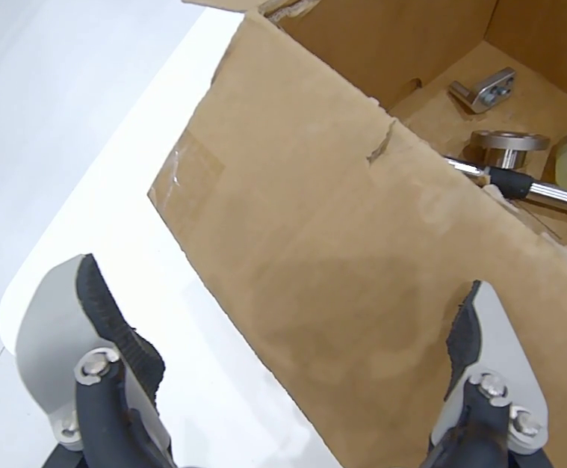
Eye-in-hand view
1. Which is the more faraway one, the brown cardboard box @ x=347, y=283 or pixel x=43, y=23?
Pixel x=43, y=23.
2. Please tell me the depth of pixel x=551, y=111 as seen from the camera. Give it in cm.
26 cm.
3. How far off is the brown cardboard box @ x=347, y=283 from pixel x=4, y=235 (cm)?
144 cm.
4. I'd like the distance from the camera to pixel x=2, y=200. Give it in cm.
125 cm.
5. Distance from camera to pixel x=214, y=286: does it exceed 9 cm?
Yes.
6. Need to know how much deeper pixel x=69, y=122 is than pixel x=47, y=386. Give it in cm.
126 cm.
7. Is pixel x=4, y=235 at less than 200 cm from the camera?
Yes.
